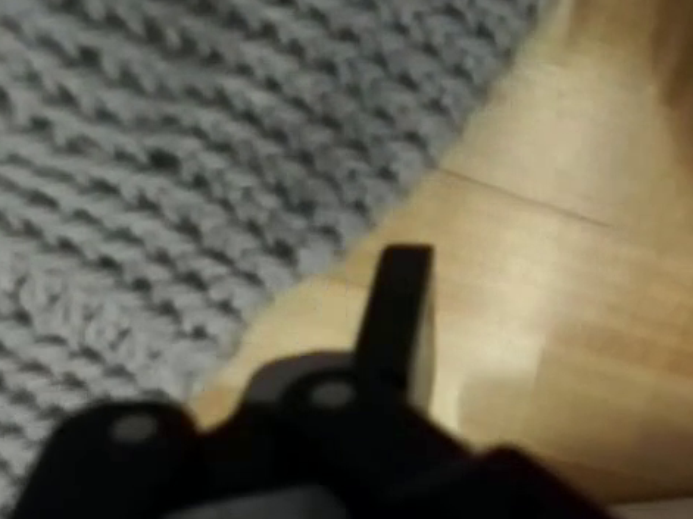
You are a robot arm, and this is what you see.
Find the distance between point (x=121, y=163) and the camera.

Estimated at 0.173 metres.

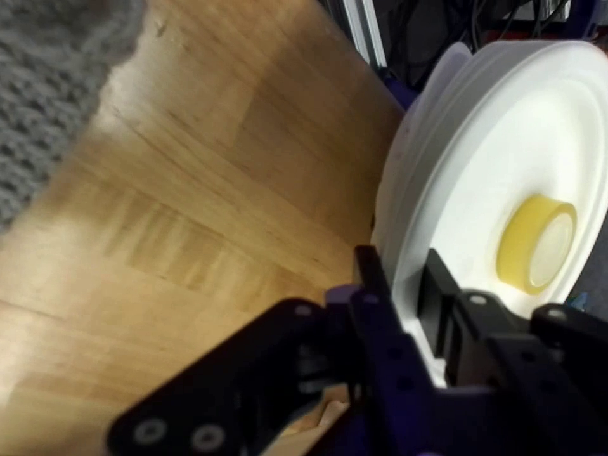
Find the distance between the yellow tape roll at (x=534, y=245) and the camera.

Estimated at 0.202 metres.

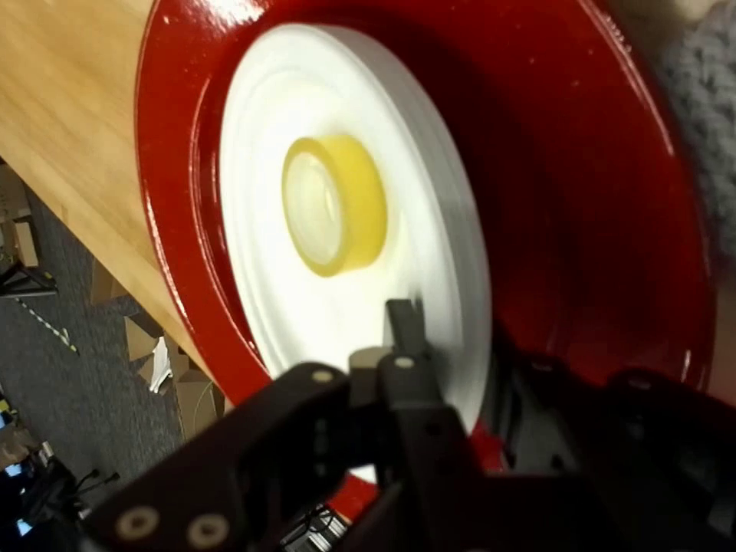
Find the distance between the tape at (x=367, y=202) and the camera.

Estimated at 0.179 metres.

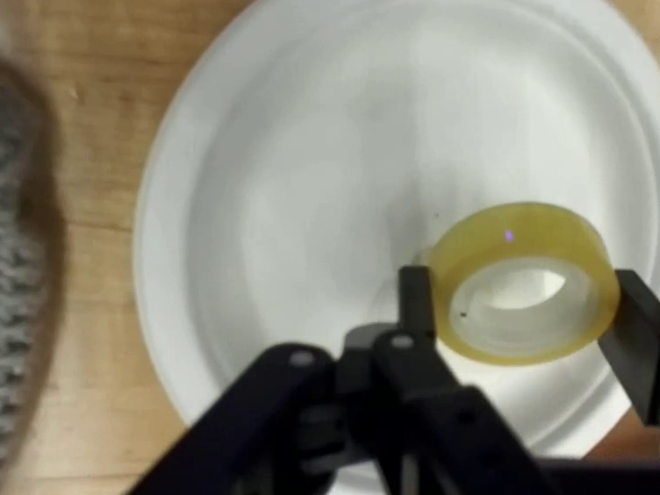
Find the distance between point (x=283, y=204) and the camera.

Estimated at 0.165 metres.

